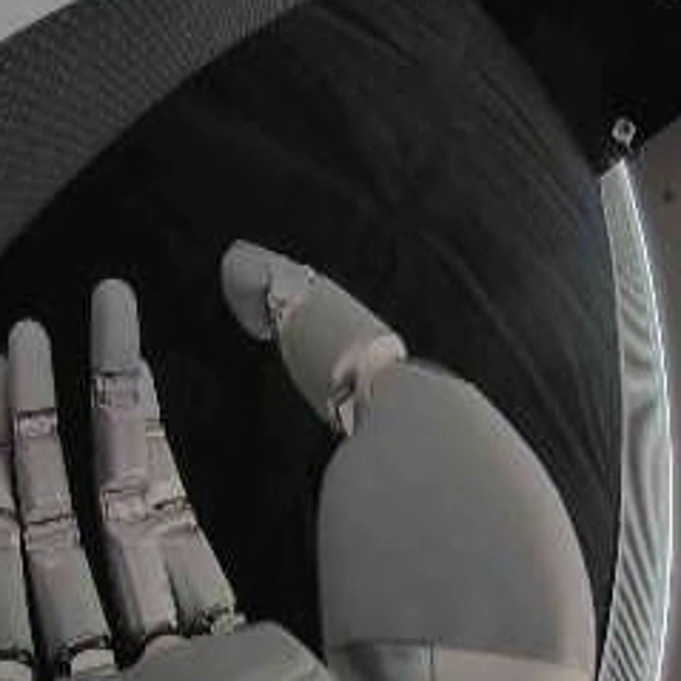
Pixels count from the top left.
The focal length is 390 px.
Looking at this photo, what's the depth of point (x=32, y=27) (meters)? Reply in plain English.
Looking through the camera, point (x=32, y=27) is about 0.129 m away.
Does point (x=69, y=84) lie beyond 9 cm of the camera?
Yes
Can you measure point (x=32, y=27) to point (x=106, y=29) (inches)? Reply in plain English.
The real-world distance between point (x=32, y=27) and point (x=106, y=29) is approximately 2.7 in.
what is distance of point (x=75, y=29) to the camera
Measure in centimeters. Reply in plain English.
Measured from the camera, point (x=75, y=29) is 16.2 cm away.
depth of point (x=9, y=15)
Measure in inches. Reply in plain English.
The range from the camera to point (x=9, y=15) is 4.3 in.
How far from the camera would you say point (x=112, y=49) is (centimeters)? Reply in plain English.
Seen from the camera, point (x=112, y=49) lies at a depth of 20.7 cm.
